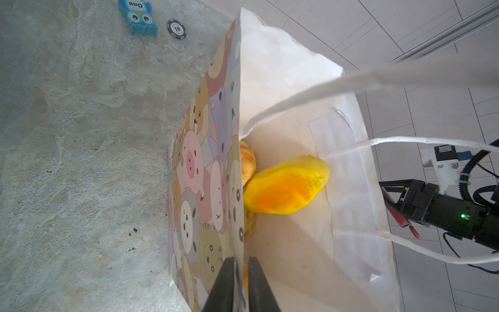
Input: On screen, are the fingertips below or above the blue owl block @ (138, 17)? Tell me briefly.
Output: In the photo, the fingertips are below the blue owl block @ (138, 17).
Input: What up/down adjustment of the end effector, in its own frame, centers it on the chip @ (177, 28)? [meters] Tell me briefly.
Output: It's 0.157 meters up.
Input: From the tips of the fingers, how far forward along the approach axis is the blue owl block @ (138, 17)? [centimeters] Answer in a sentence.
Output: The blue owl block @ (138, 17) lies ahead of the gripper tips, along the gripper axis, by 33.8 centimeters.
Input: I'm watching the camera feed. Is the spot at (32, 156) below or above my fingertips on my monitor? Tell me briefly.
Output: The spot at (32, 156) appears above the fingertips in the shot.
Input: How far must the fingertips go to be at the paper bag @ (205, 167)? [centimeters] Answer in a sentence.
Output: From the fingertips, the distance to the paper bag @ (205, 167) comes to 8.5 centimeters.
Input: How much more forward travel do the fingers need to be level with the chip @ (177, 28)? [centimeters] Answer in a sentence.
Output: The axial distance from the jaws to the chip @ (177, 28) is 38.8 centimeters.
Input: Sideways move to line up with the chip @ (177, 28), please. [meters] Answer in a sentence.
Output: For the fingers to line up with the chip @ (177, 28), the hand should shift 0.136 meters to the left.
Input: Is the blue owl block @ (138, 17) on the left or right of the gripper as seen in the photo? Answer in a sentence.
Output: Compared with the jaws, the blue owl block @ (138, 17) is off to the left.
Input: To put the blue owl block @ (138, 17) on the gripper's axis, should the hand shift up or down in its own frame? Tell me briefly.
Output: Go up.
